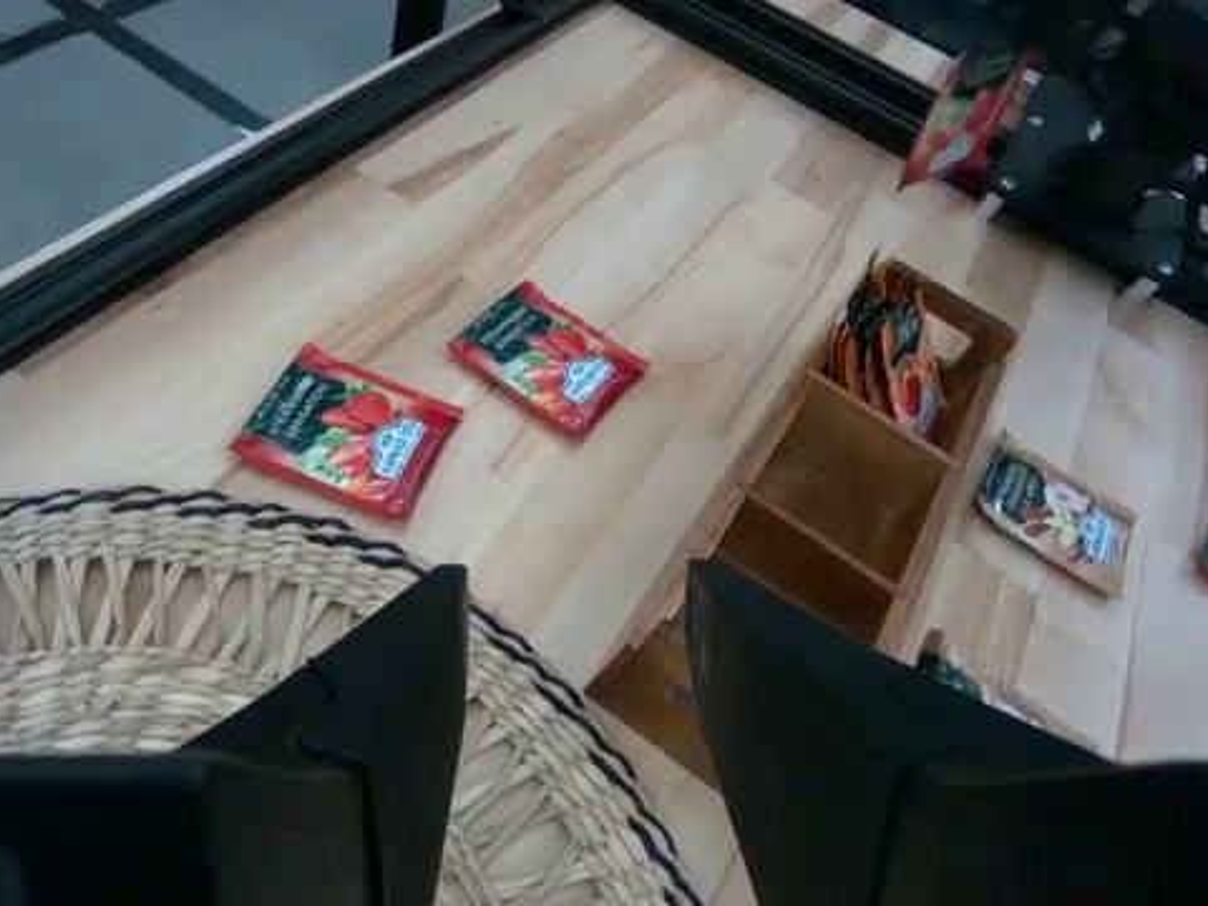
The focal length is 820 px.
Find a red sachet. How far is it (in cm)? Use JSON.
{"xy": [343, 431], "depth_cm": 32.9}
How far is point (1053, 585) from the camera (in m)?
0.370
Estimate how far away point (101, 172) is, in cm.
161.2
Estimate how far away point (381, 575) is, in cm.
29.8
